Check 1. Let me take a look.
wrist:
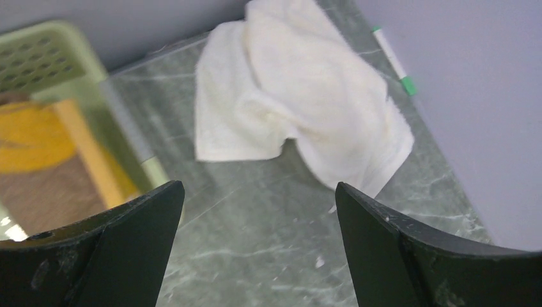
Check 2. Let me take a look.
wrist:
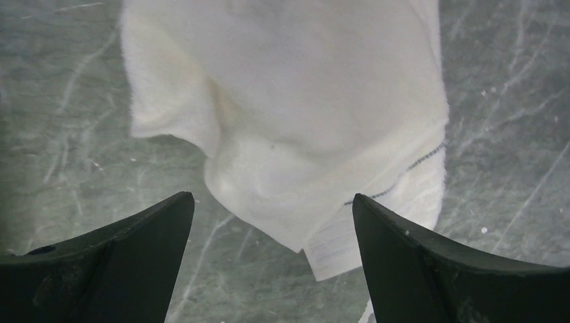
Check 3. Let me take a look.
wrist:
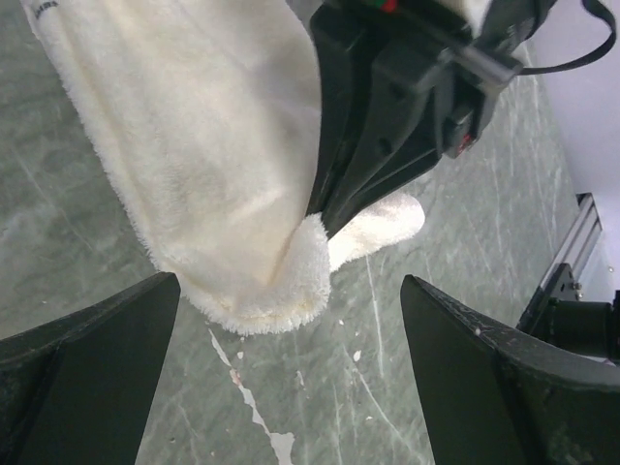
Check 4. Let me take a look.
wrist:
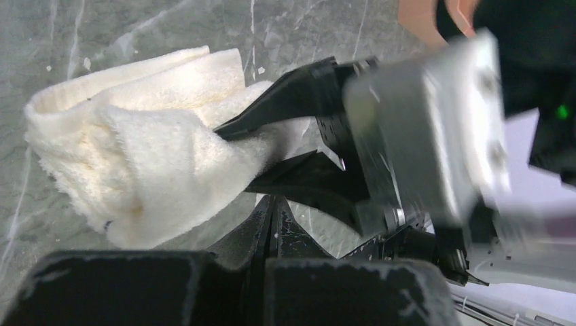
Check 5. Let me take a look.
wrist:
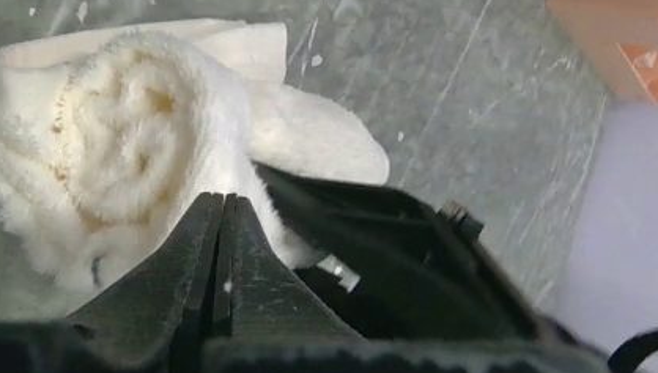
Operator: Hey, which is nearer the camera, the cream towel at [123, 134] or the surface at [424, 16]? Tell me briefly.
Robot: The cream towel at [123, 134], by the look of it.
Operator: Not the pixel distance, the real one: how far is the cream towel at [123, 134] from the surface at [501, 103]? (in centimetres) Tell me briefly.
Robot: Roughly 41.4 centimeters in a straight line.
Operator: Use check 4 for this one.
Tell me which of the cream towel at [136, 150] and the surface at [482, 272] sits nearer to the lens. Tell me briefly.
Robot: Closer: the cream towel at [136, 150]
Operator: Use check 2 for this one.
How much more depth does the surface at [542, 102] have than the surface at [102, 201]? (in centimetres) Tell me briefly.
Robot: Around 5.1 centimeters, I think.
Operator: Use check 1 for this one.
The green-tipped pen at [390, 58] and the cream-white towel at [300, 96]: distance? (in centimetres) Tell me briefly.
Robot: Just about 19.8 centimeters.
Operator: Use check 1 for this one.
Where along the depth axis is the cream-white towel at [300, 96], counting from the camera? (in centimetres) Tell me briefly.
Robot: 34.3 centimeters.
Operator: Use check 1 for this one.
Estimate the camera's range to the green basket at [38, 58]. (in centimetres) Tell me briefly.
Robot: 25.5 centimeters.
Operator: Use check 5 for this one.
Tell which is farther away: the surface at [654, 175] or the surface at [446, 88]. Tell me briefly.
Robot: The surface at [654, 175], I'd say.
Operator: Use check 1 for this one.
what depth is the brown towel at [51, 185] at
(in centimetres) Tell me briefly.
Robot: 23.2 centimeters.
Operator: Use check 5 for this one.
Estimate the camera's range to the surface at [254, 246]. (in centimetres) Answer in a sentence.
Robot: I'd say 10.7 centimeters.
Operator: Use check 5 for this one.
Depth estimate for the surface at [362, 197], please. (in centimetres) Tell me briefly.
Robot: Looks like 27.1 centimeters.
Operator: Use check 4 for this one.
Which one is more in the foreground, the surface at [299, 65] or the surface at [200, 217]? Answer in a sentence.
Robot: The surface at [200, 217] is in front.
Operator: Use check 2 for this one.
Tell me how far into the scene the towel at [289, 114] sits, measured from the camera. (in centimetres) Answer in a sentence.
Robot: Its depth is about 23.6 centimeters.
